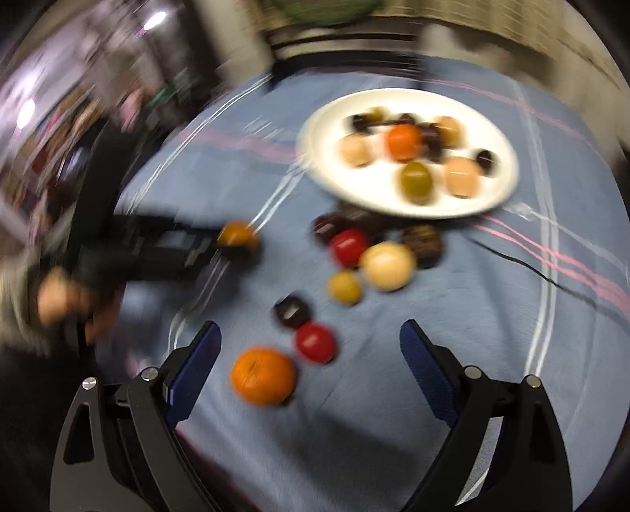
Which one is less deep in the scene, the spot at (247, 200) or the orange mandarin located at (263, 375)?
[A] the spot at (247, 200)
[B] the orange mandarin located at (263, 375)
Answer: B
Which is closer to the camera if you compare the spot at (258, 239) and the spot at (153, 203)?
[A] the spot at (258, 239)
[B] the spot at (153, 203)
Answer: A
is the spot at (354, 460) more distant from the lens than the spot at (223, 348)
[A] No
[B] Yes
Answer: A
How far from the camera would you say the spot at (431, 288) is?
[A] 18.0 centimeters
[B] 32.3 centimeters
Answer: A
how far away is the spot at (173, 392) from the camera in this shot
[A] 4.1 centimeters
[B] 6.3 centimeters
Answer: B
